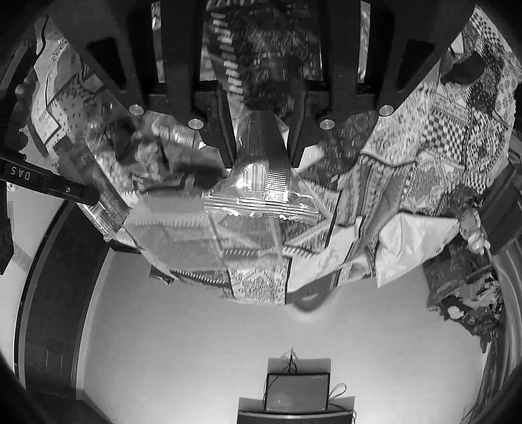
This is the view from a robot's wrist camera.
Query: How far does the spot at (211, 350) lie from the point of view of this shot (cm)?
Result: approx. 115.0 cm
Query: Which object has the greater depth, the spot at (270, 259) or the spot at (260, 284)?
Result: the spot at (260, 284)
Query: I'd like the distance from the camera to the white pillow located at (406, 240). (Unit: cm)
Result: approx. 62.0 cm
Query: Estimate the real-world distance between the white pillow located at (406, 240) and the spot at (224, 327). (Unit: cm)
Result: approx. 126.6 cm
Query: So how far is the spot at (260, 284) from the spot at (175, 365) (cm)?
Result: approx. 124.8 cm
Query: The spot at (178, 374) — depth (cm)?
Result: approx. 102.4 cm
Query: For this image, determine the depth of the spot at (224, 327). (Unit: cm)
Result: approx. 126.4 cm
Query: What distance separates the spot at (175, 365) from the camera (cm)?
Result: approx. 107.2 cm
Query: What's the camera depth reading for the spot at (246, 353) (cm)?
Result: approx. 111.9 cm
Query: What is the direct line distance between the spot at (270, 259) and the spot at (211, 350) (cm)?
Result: approx. 116.5 cm
